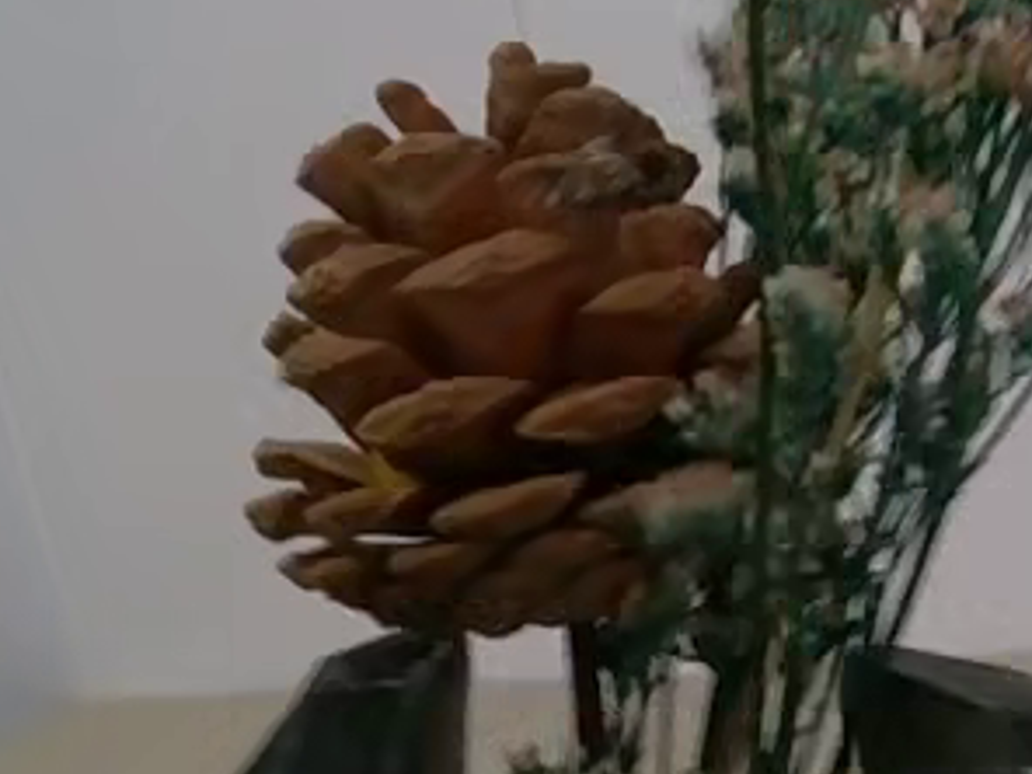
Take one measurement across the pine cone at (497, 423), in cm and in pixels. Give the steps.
Real size ≈ 4.2 cm
Endpoints: (467, 629), (552, 63)
Apparent size = √((552 − 467)² + (629 − 63)²) = 572 px
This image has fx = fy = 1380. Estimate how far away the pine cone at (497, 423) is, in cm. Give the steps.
Depth = focal length × real size ÷ apparent size = 1380 × 4.2 ÷ 572 = 10.1 cm
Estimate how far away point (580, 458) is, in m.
0.10
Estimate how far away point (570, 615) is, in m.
0.10
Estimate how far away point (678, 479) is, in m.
0.09
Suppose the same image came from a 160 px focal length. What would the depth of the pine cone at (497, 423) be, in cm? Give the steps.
Depth = focal length × real size ÷ apparent size = 160 × 4.2 ÷ 572 = 1.2 cm
